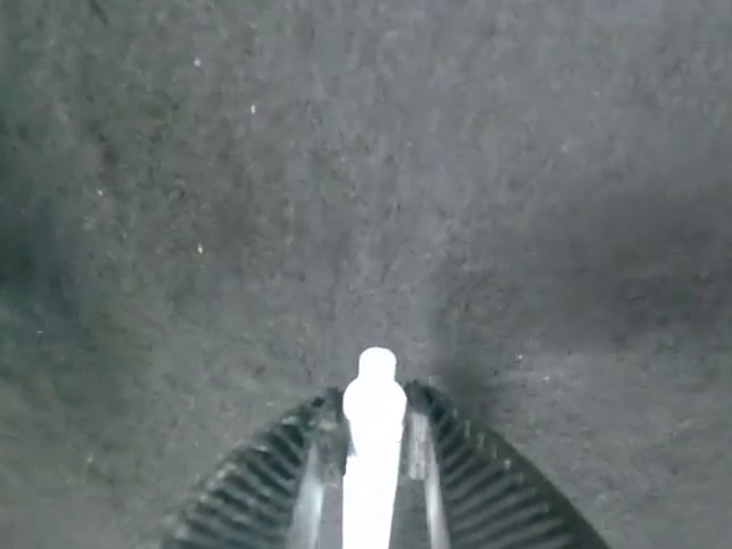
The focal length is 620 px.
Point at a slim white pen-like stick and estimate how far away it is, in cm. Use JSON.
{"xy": [374, 400], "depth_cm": 12.5}
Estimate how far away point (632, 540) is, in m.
0.170
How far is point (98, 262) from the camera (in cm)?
13.9
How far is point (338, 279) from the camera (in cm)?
13.6
